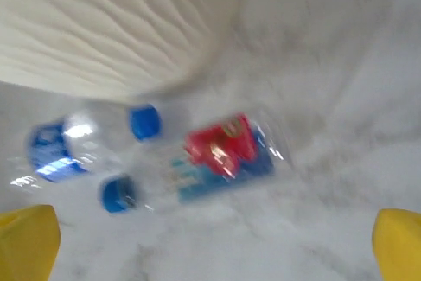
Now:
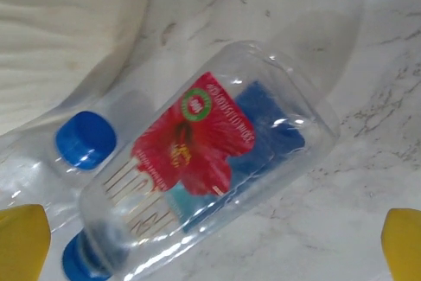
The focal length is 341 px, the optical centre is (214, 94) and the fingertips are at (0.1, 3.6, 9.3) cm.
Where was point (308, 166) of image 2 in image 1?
[270, 184]
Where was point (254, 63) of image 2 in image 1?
[267, 119]
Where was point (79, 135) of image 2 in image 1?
[146, 118]
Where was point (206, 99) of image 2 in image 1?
[238, 127]
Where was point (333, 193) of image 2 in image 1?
[277, 206]
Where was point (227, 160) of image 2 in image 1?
[239, 160]
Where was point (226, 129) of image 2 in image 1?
[243, 145]
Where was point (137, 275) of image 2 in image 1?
[157, 209]
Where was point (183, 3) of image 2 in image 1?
[235, 68]
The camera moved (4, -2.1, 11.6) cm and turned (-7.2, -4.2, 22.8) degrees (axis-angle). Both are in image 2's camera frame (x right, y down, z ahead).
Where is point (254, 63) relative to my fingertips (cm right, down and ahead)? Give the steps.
In image 1: (267, 119)
Lens distortion: small
With the camera's turn undone = (267, 119) rotated by (7.2, 4.2, -22.8) degrees = (290, 49)
Parallax in x = 290 − 254 = 36 px
Pixels from centre = 290 − 214 = 76 px
Depth = (focal length × move right − pixels from centre × move ahead) ÷ parallax = (341 × 4 − 76 × 11.6) ÷ 36 = (1364 − 881.6) ÷ 36 = 482.4 ÷ 36 = 13.4 cm
Right of the camera = (x − centre x) × depth ÷ focal length = (254 − 214) × 13.4 ÷ 341 = 1.6 cm
Down from the camera = (y − centre y) × depth ÷ focal length = (63 − 94) × 13.4 ÷ 341 = -1.2 cm
From the fingertips = (right, down, depth) − fingertips = (1.6, -1.2, 13.4) − (0.1, 3.6, 9.3) = (1.5, -4.8, 4.1) cm
Between the fingers? no
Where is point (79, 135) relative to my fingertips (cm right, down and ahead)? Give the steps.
In image 1: (146, 118)
Lens distortion: small
With the camera's turn undone = (146, 118) rotated by (7.2, 4.2, -22.8) degrees = (177, 95)
Parallax in x = 177 − 79 = 98 px
Pixels from centre = 177 − 214 = -37 px
Depth = (focal length × move right − pixels from centre × move ahead) ÷ parallax = (341 × 4 − (-37) × 11.6) ÷ 98 = (1364 − (-429.2)) ÷ 98 = 1793.2 ÷ 98 = 18.3 cm
Right of the camera = (x − centre x) × depth ÷ focal length = (79 − 214) × 18.3 ÷ 341 = -7.2 cm
Down from the camera = (y − centre y) × depth ÷ focal length = (135 − 94) × 18.3 ÷ 341 = 2.2 cm
From the fingertips = (right, down, depth) − fingertips = (-7.2, 2.2, 18.3) − (0.1, 3.6, 9.3) = (-7.3, -1.4, 9.0) cm
Between the fingers? no
